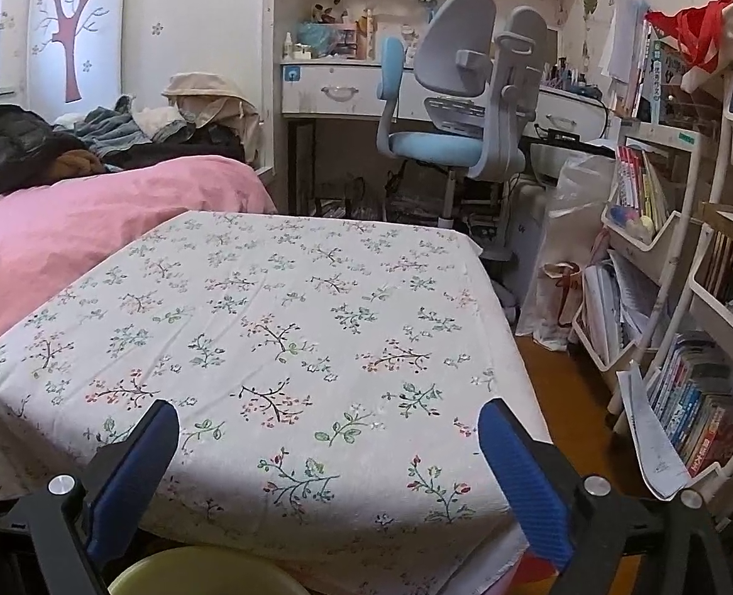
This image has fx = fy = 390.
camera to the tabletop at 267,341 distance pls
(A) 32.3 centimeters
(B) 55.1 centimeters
A
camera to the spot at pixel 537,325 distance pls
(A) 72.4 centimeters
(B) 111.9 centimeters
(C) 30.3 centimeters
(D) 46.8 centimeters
B
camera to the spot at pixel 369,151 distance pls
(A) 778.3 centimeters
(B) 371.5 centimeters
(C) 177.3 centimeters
C
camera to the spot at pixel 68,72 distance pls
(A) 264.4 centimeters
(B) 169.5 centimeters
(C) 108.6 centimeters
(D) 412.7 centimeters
C
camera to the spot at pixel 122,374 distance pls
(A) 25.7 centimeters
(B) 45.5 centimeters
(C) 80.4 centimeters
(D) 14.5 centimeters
A
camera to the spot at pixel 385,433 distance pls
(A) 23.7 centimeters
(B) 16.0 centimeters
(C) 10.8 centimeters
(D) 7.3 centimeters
A
